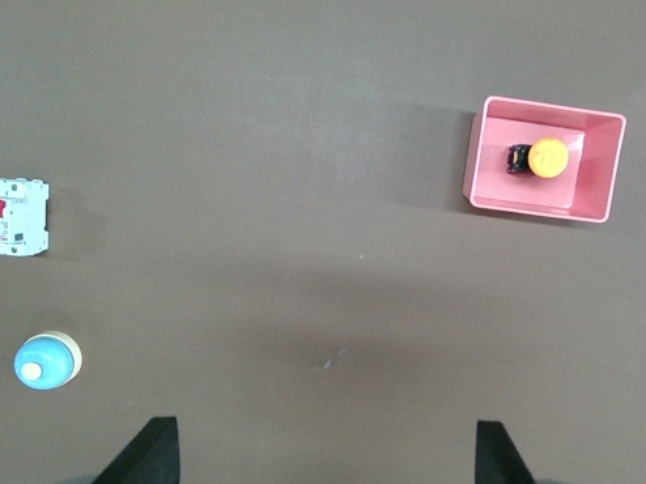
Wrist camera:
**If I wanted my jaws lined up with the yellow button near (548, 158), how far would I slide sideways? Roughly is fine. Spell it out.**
Right one hundred ninety millimetres

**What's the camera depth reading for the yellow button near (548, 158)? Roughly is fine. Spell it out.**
Four hundred eighty-five millimetres

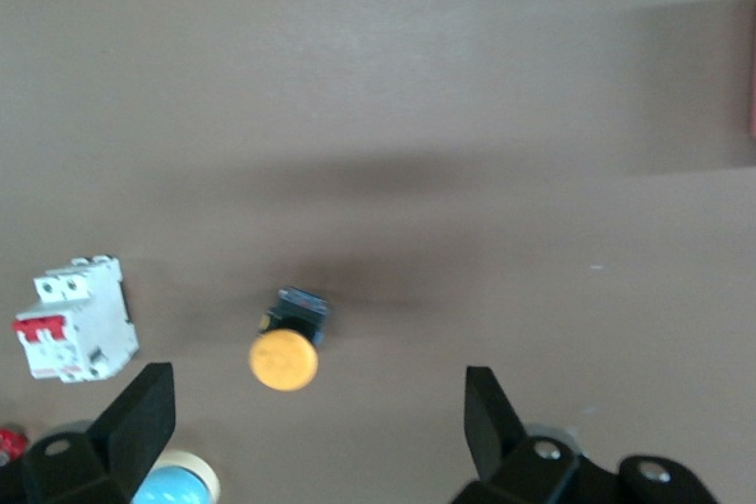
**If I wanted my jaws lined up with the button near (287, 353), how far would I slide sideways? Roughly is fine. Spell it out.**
Left thirty millimetres

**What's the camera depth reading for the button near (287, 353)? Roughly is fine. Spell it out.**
Two hundred ninety-five millimetres

